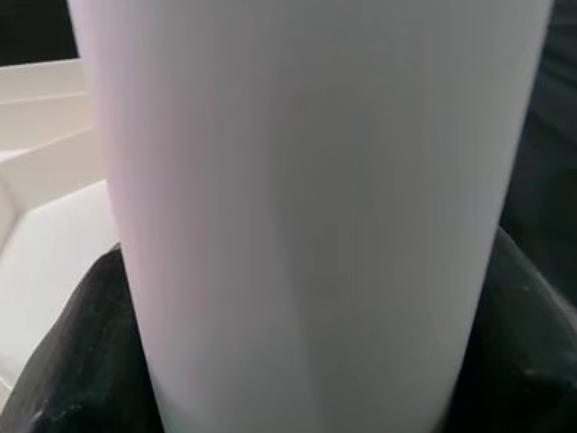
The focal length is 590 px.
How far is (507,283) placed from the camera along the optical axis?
65mm

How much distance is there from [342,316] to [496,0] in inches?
1.18

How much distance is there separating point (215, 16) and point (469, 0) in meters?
0.021

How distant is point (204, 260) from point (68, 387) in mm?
19

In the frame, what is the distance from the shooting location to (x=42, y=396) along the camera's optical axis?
0.183 ft

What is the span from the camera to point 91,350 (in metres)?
0.059

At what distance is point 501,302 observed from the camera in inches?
2.48

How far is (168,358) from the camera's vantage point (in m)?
0.059

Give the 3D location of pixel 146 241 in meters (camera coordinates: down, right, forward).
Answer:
(0.002, -0.013, 0.054)

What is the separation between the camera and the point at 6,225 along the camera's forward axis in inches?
10.16

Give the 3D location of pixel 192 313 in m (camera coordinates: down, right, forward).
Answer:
(0.009, -0.009, 0.054)

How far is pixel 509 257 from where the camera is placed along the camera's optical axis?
7.0 centimetres

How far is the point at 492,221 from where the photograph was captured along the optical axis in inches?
2.28

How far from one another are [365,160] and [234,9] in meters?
0.017

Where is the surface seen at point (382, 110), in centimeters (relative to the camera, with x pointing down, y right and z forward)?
(-0.9, 0.8, 5.0)

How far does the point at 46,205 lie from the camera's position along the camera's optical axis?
0.276 m

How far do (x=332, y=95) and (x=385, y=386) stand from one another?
2.8cm
